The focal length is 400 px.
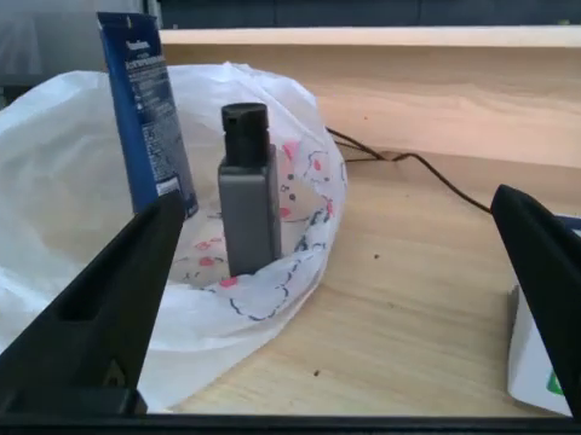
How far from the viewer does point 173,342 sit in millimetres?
248

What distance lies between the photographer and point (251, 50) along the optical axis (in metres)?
0.63

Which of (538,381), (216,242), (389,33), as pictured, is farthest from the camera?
(389,33)

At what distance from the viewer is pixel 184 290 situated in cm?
27.7

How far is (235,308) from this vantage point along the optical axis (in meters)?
0.27

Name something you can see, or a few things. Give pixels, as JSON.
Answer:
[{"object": "bag", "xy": [47, 242]}]

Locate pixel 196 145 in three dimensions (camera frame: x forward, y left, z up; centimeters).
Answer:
(43.1, 9.9, 7.7)

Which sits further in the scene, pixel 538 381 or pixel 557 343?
pixel 538 381

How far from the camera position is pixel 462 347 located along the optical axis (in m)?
0.26

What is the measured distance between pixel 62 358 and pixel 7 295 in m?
0.22

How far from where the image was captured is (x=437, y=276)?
32.2 cm

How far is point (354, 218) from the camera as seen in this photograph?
1.363 ft

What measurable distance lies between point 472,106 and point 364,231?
0.29 meters

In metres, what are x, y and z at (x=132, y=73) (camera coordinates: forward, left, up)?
(0.299, 0.116, 0.107)

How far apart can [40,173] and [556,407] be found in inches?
15.90

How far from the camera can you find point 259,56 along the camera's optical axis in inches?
24.86

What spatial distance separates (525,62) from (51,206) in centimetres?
55.9

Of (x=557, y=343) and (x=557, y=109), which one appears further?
(x=557, y=109)
